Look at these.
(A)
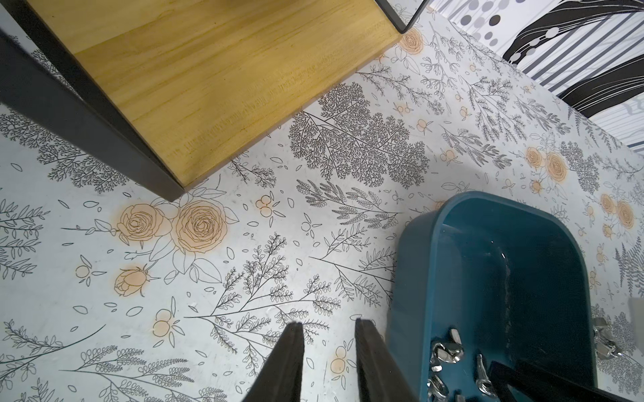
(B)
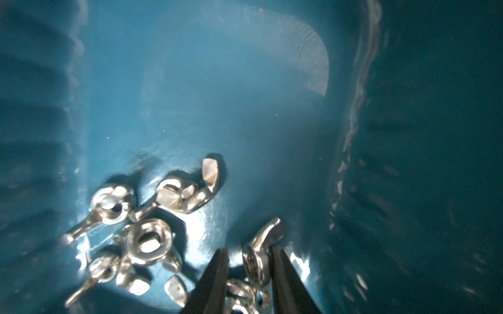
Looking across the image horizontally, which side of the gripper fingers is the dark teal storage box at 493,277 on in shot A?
right
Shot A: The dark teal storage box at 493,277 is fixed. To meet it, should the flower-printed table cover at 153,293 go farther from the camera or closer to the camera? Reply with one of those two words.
farther
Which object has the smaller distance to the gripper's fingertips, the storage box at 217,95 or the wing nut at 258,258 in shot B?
wing nut
